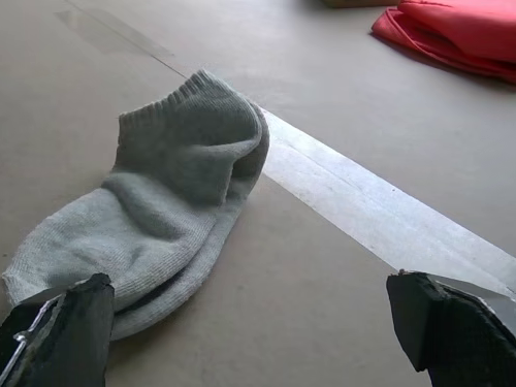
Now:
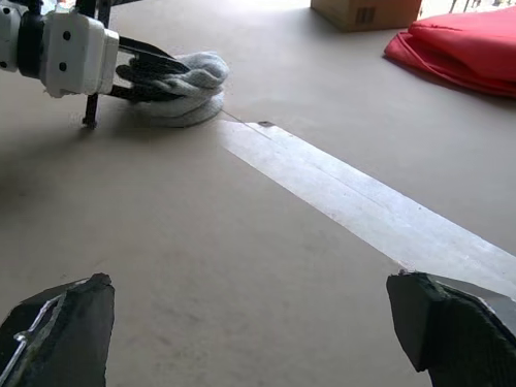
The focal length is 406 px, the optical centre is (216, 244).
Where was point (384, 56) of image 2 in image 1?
[371, 33]
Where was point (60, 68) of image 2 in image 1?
moved
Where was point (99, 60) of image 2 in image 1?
moved
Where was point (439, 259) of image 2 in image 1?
[408, 243]
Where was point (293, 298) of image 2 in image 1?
[250, 282]
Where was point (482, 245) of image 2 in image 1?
[455, 229]
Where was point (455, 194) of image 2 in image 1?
[432, 176]
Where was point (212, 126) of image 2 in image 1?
hidden
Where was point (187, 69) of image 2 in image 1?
moved
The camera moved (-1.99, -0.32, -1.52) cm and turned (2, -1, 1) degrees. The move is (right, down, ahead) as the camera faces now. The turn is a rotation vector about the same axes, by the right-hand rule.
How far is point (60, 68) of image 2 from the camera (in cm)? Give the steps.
Same point in image 1: it moved, so can't triangulate
Depth by eye: about 29.8 cm
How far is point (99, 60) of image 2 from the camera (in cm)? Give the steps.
Same point in image 1: it moved, so can't triangulate
Depth by eye: about 30.2 cm
